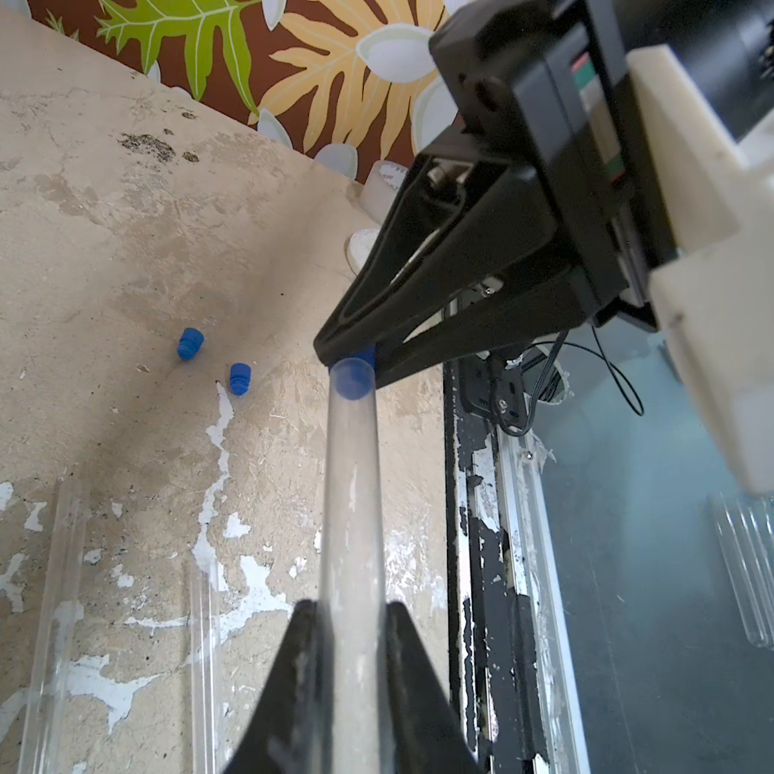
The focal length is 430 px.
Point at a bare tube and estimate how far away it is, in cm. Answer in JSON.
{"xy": [358, 748], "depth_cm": 6.3}
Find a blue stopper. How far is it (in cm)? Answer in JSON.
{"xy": [190, 340], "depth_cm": 32.8}
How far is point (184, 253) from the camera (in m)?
0.40
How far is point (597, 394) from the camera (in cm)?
52.7
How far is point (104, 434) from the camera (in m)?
0.28
